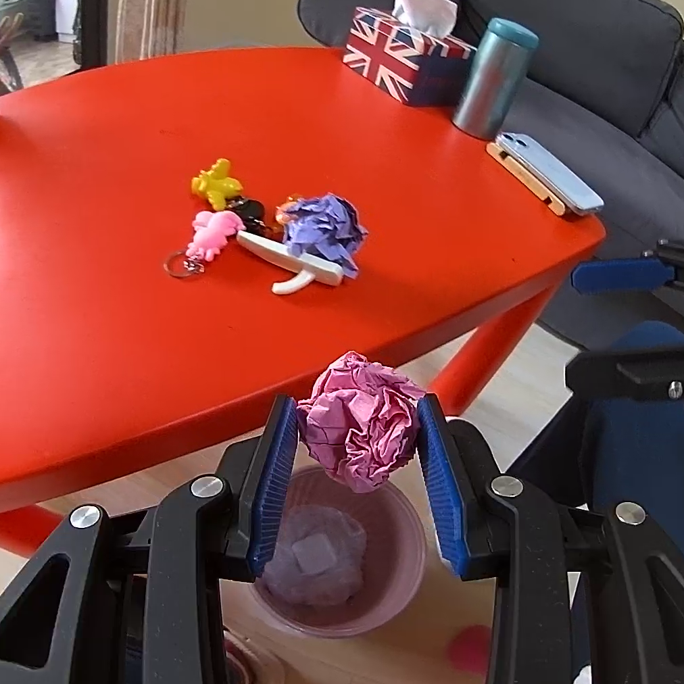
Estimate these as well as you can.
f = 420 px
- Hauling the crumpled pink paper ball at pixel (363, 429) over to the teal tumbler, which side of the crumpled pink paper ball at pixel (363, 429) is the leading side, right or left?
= right
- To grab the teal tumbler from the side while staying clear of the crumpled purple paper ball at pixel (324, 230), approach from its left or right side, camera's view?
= right
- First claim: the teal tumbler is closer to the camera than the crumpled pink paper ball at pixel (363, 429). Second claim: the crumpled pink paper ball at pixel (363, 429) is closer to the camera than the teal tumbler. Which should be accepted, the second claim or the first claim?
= the second claim
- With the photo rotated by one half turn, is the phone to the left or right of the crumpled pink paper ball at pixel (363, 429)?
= left
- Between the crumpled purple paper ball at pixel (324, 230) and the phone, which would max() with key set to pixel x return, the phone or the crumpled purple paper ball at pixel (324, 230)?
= the phone
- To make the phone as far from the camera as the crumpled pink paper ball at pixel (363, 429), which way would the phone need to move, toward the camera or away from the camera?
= toward the camera
